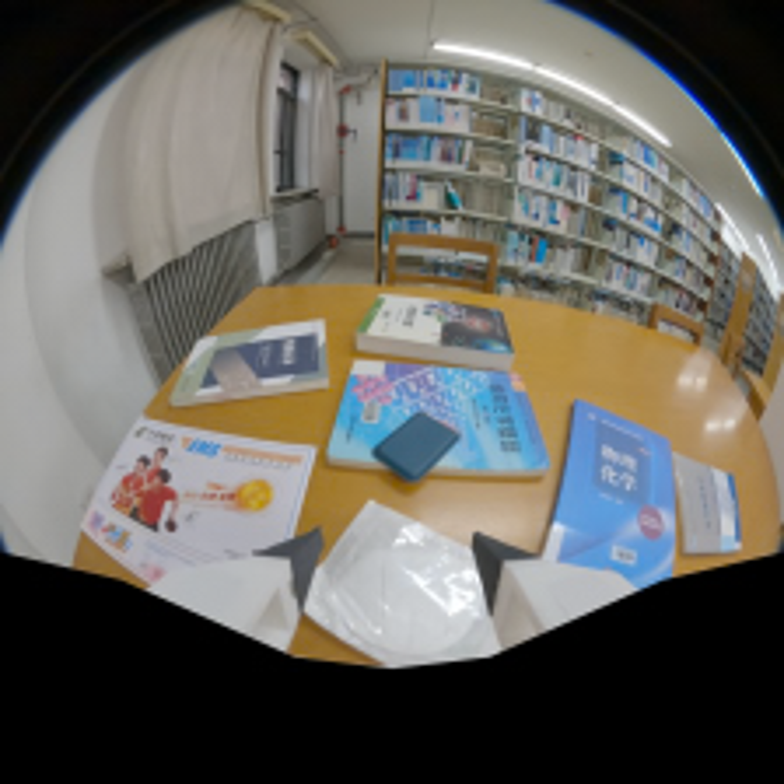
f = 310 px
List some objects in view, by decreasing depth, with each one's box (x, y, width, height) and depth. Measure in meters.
- radiator: [273, 192, 53, 81], 2.806 m
- radiator: [122, 224, 137, 158], 1.353 m
- wooden chair: [385, 234, 112, 60], 0.987 m
- thick white book: [357, 294, 157, 77], 0.524 m
- blue textbook: [326, 360, 224, 120], 0.384 m
- blue textbook: [542, 399, 134, 189], 0.290 m

